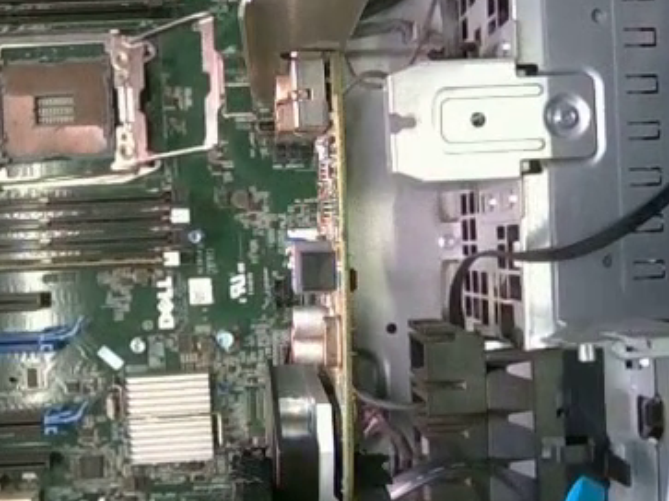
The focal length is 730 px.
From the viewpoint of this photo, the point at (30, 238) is 0.352 m away.
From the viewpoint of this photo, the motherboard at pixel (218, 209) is 0.366 m away.
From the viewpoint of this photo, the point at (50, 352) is 0.354 m away.
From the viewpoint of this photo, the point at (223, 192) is 0.366 m away.
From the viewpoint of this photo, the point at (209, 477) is 0.366 m away.
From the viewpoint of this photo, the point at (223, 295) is 0.366 m away.
